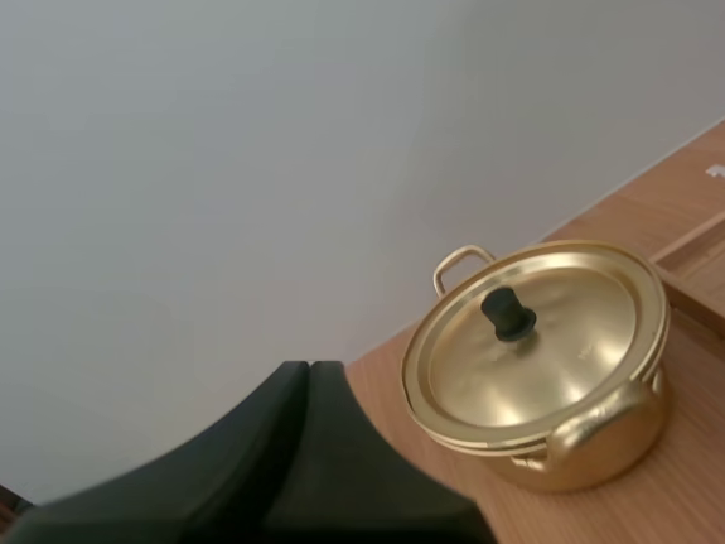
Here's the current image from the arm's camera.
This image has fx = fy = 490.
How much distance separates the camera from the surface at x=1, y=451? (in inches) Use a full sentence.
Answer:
The estimated depth of the surface at x=1, y=451 from the camera is 21.1 in.
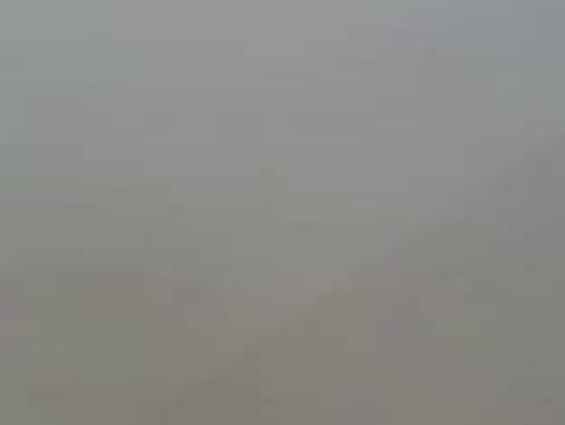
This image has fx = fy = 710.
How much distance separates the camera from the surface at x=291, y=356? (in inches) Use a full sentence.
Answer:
The estimated depth of the surface at x=291, y=356 from the camera is 15.7 in.
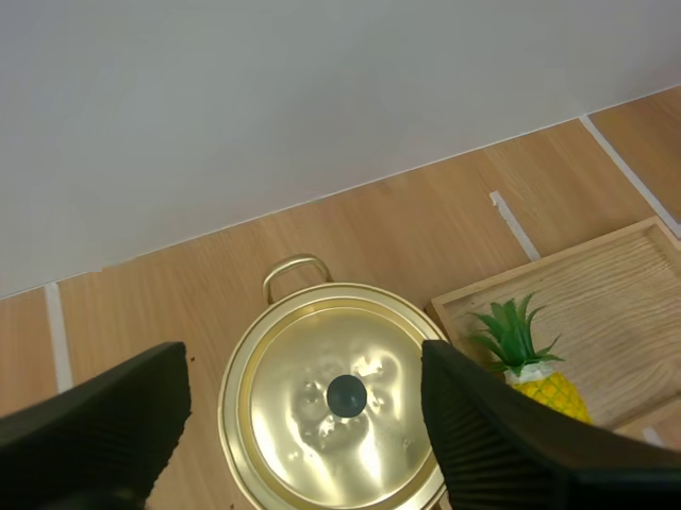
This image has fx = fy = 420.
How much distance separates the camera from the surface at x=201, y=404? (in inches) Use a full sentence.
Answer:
The estimated depth of the surface at x=201, y=404 from the camera is 13.8 in.
